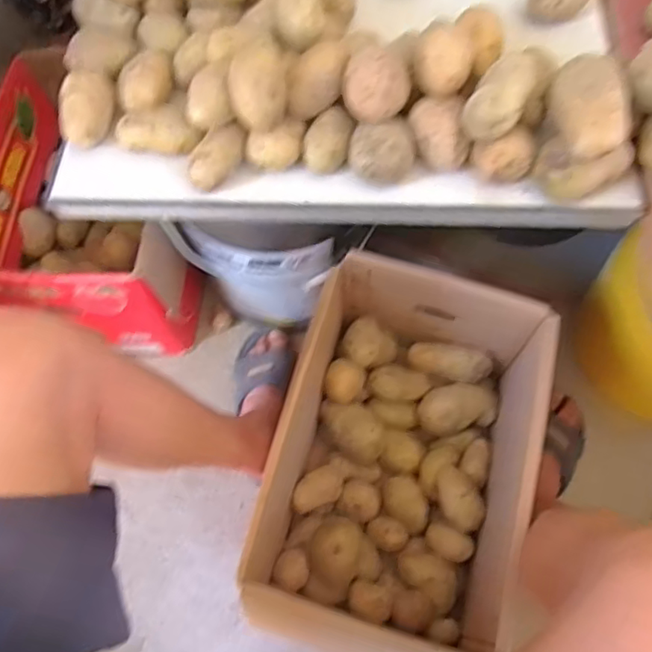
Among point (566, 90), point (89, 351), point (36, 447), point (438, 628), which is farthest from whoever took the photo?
point (438, 628)

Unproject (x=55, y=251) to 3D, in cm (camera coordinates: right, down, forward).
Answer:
(-42.4, -11.5, 91.8)

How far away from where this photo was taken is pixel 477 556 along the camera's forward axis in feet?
2.35

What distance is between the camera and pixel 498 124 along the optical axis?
532mm

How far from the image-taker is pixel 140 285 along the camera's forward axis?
2.459 feet

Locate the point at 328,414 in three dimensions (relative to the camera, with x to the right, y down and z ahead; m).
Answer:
(0.003, 0.128, 0.826)

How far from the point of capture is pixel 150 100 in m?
0.61

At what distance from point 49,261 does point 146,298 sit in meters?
0.24

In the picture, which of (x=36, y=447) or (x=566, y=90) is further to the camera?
(x=566, y=90)

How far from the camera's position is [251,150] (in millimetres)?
579

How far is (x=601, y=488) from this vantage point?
92.9cm

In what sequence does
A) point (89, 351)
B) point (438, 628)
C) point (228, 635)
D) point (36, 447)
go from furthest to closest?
point (228, 635)
point (438, 628)
point (89, 351)
point (36, 447)

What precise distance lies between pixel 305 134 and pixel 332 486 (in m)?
0.46

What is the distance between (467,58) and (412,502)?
0.56m

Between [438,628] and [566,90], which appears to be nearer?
[566,90]

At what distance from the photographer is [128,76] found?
60.9 centimetres

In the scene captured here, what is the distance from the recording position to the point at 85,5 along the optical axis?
66.3 centimetres

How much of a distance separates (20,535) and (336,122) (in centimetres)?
45.0

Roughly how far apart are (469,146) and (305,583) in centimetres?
56.2

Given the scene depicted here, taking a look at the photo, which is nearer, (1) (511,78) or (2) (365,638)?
(1) (511,78)

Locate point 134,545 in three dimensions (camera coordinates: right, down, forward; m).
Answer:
(-0.278, 0.318, 0.826)

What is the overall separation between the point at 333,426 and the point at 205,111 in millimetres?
445

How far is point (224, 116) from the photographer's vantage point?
55.8 centimetres
